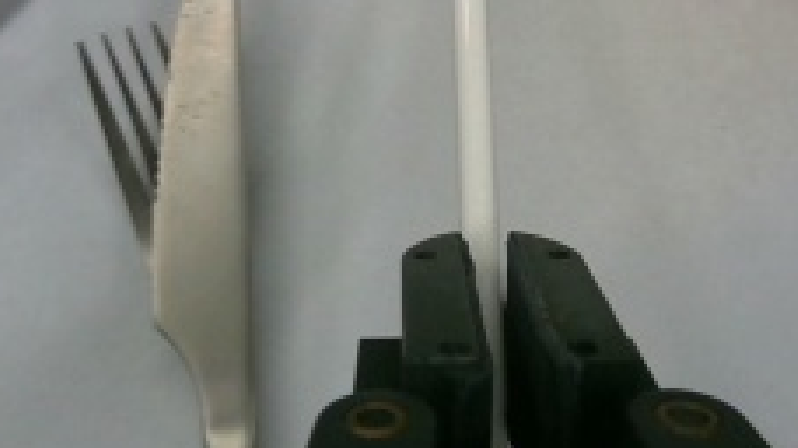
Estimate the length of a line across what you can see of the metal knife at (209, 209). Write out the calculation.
Physical size ~ 2.0 cm
Endpoints: (153, 213), (247, 208)
Apparent size = sqrt((247 - 153)**2 + (213 - 208)**2) = 94 px
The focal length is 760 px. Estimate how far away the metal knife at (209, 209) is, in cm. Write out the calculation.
Depth = focal length * physical size / apparent size = 760 * 2.0 / 94 = 16.2 cm
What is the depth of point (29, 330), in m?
0.18
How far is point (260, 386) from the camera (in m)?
0.18
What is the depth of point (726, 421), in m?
0.07
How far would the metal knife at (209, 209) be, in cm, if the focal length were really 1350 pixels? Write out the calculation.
Depth = focal length * physical size / apparent size = 1350 * 2.0 / 94 = 28.7 cm
